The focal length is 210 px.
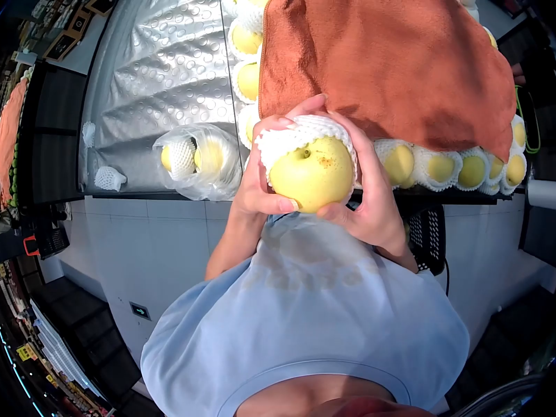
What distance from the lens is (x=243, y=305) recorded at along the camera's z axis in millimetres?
202

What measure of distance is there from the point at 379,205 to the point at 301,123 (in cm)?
10.8

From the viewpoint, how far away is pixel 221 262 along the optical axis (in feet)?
1.118

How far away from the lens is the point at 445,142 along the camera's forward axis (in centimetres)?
26.5

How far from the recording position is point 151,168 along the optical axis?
0.533 meters

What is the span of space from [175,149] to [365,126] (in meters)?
0.381

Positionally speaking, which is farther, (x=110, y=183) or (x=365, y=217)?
(x=110, y=183)

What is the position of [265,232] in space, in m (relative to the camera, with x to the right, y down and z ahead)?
(-0.024, 0.047, 0.414)

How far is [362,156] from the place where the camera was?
18.2 cm

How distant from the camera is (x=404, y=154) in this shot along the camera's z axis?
1.003ft

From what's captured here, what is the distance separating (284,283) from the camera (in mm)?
230

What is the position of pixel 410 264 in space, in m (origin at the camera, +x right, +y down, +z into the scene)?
(0.229, 0.097, 0.308)

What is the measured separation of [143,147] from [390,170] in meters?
0.619

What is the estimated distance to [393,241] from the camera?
0.230 m

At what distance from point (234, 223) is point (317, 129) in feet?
0.598

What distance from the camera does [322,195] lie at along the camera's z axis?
0.179 m

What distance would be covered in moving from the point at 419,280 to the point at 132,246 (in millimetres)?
2531

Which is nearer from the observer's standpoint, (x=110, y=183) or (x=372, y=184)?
(x=372, y=184)

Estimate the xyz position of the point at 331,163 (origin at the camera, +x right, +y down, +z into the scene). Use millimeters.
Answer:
(44, -36, 167)

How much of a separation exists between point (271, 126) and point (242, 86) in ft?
0.713
